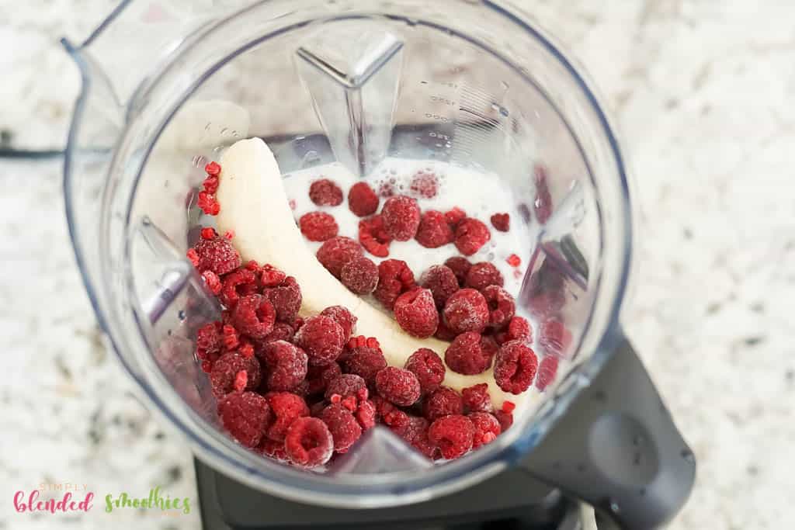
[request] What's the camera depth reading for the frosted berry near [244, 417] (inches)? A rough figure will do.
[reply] 16
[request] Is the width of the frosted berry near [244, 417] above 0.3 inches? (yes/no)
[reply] yes
